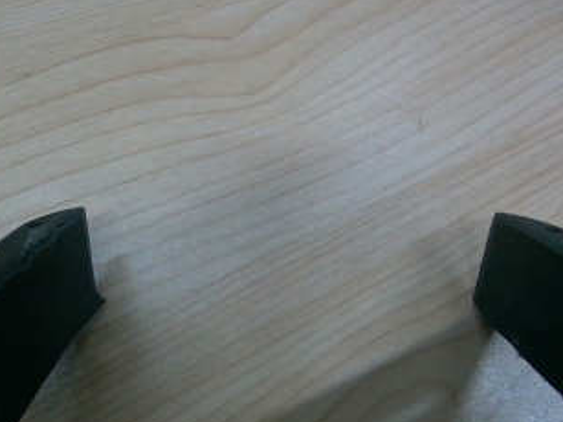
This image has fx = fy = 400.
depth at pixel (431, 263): 4 inches
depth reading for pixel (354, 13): 6 inches
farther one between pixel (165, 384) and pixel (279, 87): Pixel (279, 87)
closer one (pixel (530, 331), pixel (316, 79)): Pixel (530, 331)
